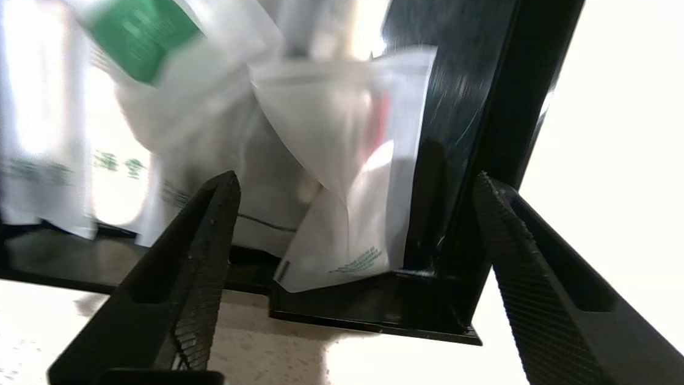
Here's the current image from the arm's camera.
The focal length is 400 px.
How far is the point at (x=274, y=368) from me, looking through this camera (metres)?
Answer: 0.210 m, roughly.
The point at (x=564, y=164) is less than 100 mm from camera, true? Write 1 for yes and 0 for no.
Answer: 0
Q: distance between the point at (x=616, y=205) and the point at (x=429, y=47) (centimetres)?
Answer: Approximately 12.5 cm.
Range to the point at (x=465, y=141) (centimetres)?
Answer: Looks like 17.3 cm.
